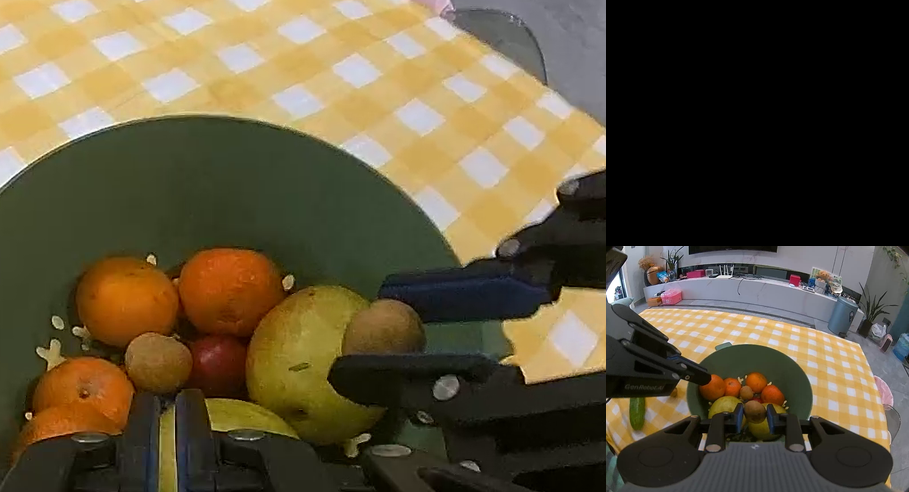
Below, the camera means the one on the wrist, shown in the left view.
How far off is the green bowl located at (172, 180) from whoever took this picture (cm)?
about 29.1 cm

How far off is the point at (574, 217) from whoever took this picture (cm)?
about 18.3 cm

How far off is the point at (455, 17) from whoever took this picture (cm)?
about 81.7 cm

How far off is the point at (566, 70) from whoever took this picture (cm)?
about 137.8 cm

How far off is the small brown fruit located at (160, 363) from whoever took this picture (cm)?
about 25.6 cm

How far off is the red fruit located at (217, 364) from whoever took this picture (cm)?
about 27.4 cm

